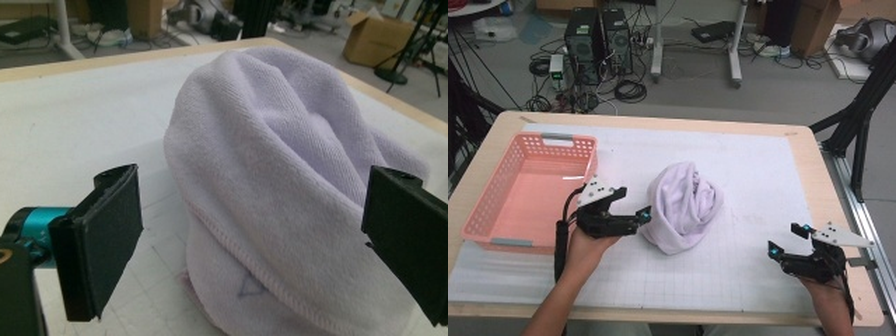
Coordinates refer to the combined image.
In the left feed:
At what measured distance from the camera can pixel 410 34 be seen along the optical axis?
233.5 cm

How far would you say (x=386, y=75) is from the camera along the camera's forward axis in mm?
2392

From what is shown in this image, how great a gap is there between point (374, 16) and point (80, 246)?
9.433 feet

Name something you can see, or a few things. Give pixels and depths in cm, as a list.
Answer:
- towel (283, 189): 13.5 cm

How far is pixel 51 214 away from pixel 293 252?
0.320ft

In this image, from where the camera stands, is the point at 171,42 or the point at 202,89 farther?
the point at 171,42

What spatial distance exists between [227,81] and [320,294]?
4.48 inches

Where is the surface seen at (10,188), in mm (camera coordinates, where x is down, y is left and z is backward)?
(15, 154, -216)

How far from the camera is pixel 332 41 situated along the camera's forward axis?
9.712 ft

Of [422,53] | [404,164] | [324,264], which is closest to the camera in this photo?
[324,264]

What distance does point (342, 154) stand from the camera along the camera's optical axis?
0.479 feet

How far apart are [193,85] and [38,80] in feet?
0.805

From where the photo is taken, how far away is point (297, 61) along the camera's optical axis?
18.7cm

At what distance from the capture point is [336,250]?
0.429 ft

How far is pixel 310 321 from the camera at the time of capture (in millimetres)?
138

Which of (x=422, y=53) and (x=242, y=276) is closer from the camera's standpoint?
(x=242, y=276)

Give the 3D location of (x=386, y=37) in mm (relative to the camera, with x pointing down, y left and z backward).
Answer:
(-1031, -1283, -2374)

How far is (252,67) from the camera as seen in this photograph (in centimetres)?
17.4
